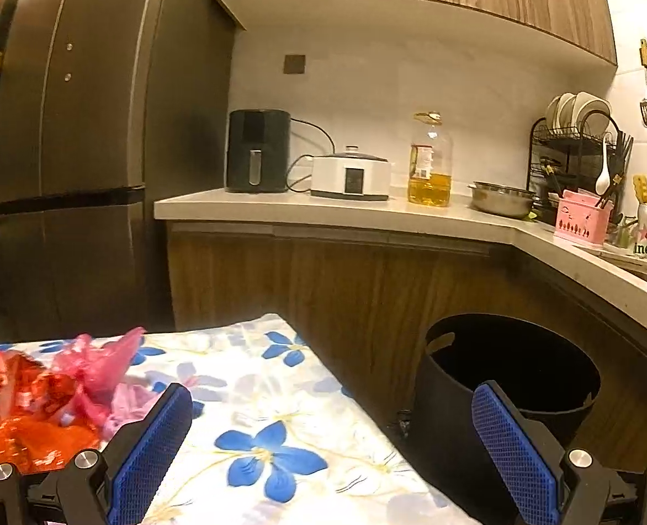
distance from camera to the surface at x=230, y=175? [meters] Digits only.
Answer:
1.152
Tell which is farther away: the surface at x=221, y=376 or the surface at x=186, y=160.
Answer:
surface at x=186, y=160
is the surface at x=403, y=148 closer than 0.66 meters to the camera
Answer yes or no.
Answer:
No
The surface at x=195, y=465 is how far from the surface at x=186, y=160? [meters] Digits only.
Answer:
0.999
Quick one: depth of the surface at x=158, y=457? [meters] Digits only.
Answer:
0.076
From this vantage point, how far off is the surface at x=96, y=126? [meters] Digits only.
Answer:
0.691
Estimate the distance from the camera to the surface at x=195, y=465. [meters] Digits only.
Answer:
0.239
